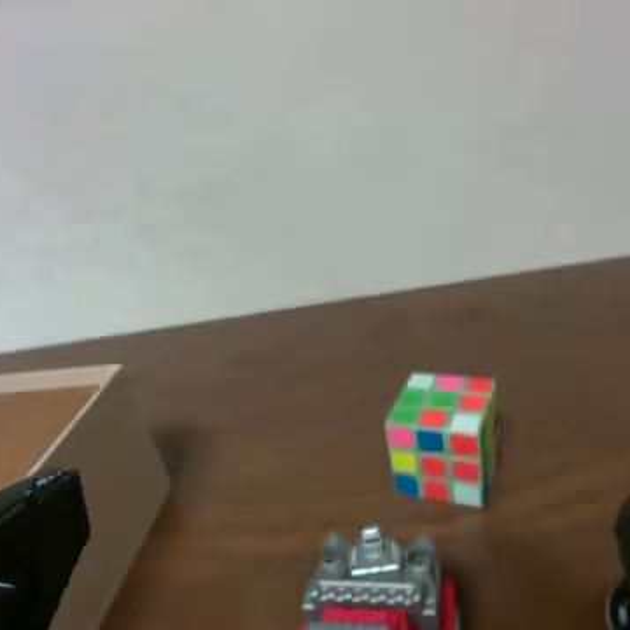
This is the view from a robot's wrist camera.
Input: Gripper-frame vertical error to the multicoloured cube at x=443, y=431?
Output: 11.9 cm down.
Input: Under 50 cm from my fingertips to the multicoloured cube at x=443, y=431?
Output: Yes.
